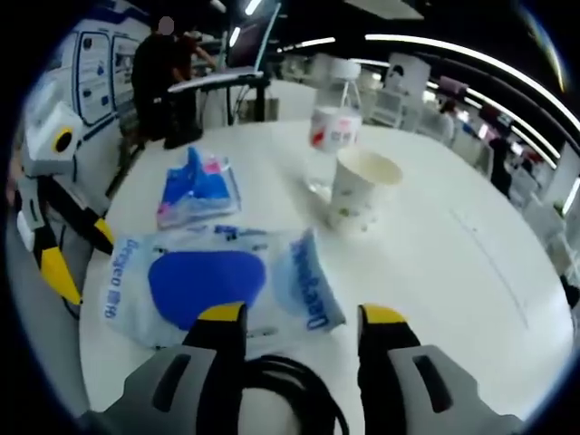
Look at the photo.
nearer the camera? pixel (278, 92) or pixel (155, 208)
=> pixel (155, 208)
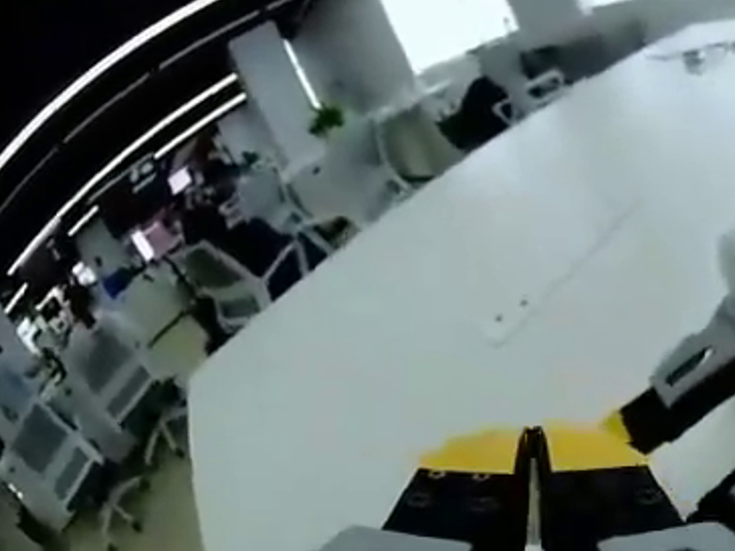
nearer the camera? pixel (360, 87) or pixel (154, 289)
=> pixel (154, 289)
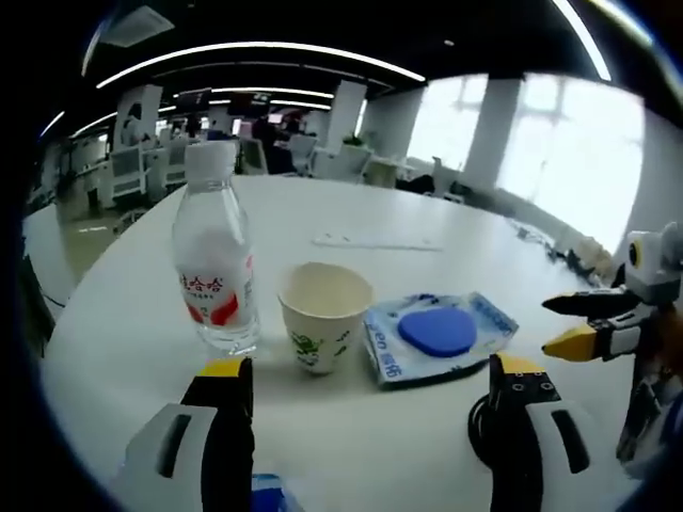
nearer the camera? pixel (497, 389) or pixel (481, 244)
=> pixel (497, 389)
